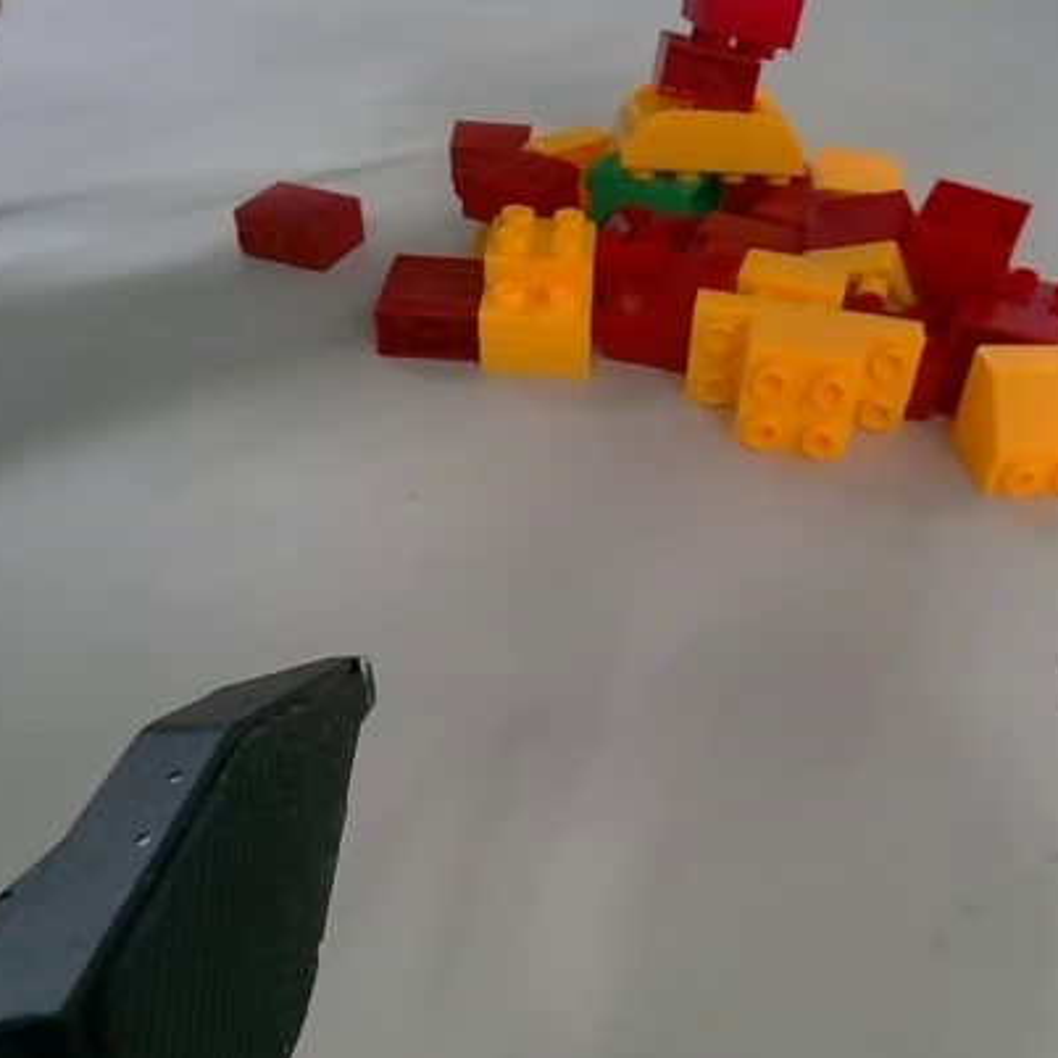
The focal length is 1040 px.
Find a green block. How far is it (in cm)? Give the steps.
Location: (664, 196)
Edge pixels: (591, 189), (719, 181)
Apparent size = √((719 - 591)² + (189 - 181)²) = 128 px
Actual size ≈ 4.2 cm
Depth = focal length × actual size / apparent size = 1040 × 4.2 / 128 = 34.1 cm
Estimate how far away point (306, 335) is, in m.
0.298
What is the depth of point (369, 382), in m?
0.283
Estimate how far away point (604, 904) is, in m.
0.175
